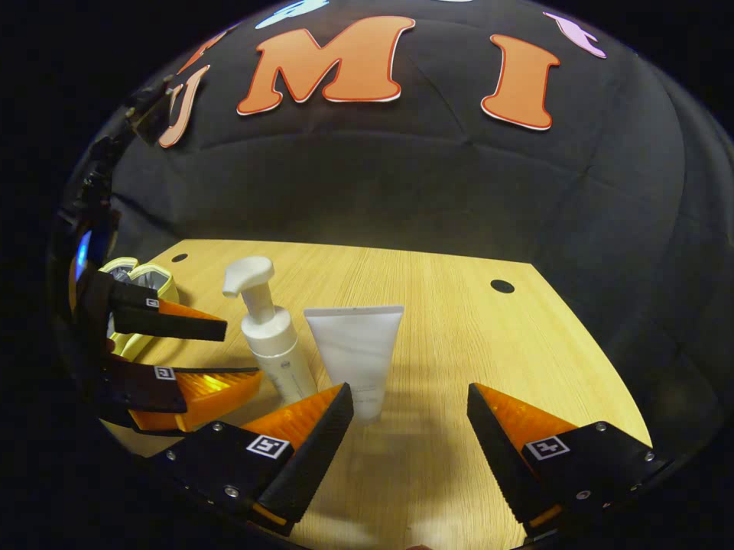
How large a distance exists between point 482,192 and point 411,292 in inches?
10.73

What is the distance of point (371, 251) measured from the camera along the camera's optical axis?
1.839 feet

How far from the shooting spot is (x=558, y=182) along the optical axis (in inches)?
14.02

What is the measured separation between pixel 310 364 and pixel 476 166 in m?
0.472

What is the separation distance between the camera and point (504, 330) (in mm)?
315

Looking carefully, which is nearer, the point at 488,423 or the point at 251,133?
the point at 488,423

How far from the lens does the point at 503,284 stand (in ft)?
1.407

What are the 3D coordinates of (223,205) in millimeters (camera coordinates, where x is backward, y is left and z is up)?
(-555, 396, 211)

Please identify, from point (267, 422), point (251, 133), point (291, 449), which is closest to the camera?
point (291, 449)

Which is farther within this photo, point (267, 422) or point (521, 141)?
point (521, 141)

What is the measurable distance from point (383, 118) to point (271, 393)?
1.682ft

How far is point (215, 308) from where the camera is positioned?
0.373 meters

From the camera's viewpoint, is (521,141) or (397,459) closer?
(397,459)

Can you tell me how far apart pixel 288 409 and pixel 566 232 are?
62.5 cm

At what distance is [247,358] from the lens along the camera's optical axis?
0.281 metres

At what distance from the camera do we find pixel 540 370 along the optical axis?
23.7 centimetres

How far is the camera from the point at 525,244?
1.575 ft

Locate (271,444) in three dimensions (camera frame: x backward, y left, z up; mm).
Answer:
(-68, 42, -73)

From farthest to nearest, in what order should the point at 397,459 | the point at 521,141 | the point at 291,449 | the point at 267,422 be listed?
the point at 521,141 → the point at 397,459 → the point at 267,422 → the point at 291,449

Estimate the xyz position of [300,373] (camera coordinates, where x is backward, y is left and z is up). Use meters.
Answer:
(-0.201, 0.064, -0.100)

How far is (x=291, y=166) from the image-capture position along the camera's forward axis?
1.521ft

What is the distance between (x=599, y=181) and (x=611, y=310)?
1.446 ft

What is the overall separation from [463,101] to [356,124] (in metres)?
0.204
